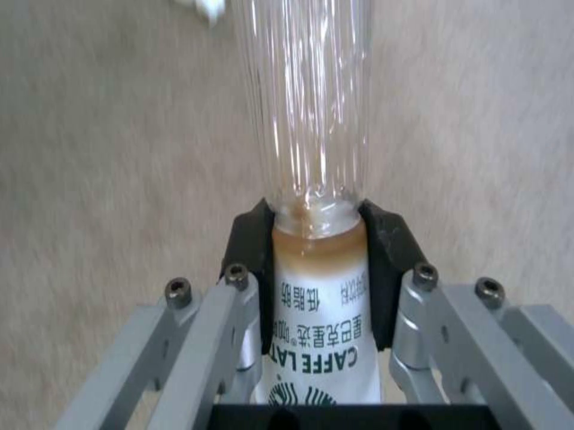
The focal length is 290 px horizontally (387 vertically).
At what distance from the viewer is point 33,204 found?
0.28 metres

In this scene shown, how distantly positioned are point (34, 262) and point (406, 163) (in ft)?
1.54

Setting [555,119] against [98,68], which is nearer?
[98,68]

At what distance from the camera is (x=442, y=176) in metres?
0.47

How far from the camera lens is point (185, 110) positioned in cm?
33.3

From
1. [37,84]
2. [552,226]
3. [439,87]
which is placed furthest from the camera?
[552,226]

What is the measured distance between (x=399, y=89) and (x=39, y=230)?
18.79 inches

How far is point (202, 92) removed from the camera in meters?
0.34

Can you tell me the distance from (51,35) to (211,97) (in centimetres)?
16.1

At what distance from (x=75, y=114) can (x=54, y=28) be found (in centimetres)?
6.9

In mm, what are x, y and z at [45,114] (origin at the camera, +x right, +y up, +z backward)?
(-240, 76, -285)

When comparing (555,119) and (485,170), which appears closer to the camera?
(485,170)

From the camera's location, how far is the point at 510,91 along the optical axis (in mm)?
556

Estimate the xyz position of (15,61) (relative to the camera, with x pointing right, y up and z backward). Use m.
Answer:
(-0.263, 0.113, -0.279)

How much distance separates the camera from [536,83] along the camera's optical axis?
58.8 centimetres

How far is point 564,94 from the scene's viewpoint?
2.035 ft

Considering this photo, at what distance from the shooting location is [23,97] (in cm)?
27.9

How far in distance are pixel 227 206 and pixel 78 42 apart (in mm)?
200

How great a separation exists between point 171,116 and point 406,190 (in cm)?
33.7

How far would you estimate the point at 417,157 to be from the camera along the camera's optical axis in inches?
17.92

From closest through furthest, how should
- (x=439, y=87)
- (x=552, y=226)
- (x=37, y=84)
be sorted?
(x=37, y=84) → (x=439, y=87) → (x=552, y=226)

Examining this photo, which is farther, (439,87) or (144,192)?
(439,87)

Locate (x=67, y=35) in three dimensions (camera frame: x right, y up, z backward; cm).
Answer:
(-22.7, 14.1, -29.6)
